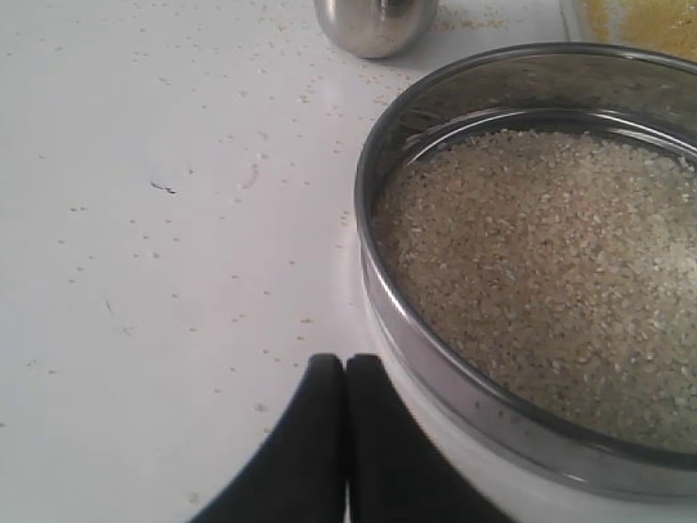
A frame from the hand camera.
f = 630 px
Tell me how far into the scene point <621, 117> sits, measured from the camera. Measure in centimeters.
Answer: About 33.0 centimeters
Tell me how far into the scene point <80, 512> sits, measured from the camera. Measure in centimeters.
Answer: About 21.5 centimeters
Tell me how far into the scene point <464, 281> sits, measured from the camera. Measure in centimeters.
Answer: About 26.6 centimeters
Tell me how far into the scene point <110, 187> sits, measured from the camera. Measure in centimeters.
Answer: About 31.1 centimeters
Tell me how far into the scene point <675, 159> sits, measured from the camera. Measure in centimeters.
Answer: About 31.9 centimeters
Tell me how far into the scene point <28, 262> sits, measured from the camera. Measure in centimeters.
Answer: About 28.0 centimeters
